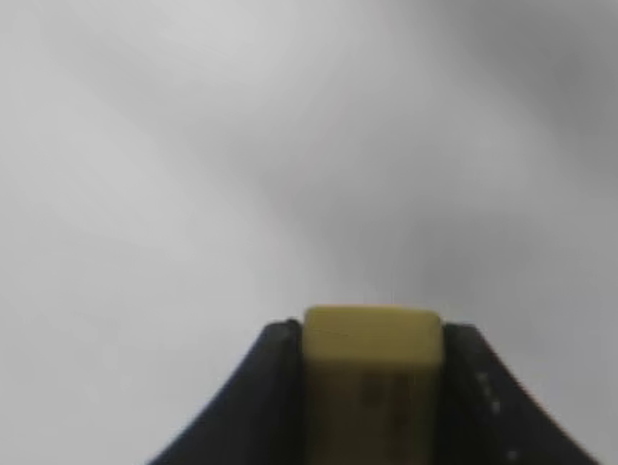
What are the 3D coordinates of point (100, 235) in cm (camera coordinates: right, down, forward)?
(-5.7, 0.1, 21.3)

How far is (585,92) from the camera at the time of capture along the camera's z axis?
19.1 centimetres

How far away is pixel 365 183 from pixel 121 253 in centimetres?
7.1

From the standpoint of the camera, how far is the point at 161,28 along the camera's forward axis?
193 mm

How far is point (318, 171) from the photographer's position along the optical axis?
203 mm

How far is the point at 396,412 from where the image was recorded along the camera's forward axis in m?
0.110

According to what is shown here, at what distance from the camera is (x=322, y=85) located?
195mm

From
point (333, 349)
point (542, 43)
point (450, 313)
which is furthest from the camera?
point (450, 313)

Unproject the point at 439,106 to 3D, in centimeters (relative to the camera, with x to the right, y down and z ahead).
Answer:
(3.4, -3.3, 19.5)

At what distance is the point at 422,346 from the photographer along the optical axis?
0.108 meters

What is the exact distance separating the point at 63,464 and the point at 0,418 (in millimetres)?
23

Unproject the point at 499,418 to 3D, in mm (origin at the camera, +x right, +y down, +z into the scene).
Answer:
(22, 22, 89)

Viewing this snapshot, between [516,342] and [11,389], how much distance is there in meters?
0.146

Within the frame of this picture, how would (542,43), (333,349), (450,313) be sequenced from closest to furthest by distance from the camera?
(333,349)
(542,43)
(450,313)

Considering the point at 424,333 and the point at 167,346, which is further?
the point at 167,346

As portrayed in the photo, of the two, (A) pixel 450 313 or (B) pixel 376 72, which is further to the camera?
(A) pixel 450 313

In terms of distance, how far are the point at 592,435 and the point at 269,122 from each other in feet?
0.428

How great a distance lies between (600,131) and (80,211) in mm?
142

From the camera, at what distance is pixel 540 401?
8.66 inches

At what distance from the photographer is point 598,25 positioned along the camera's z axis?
0.607ft

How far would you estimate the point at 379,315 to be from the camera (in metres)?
0.113

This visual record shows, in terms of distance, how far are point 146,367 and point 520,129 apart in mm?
125

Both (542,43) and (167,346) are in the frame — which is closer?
(542,43)
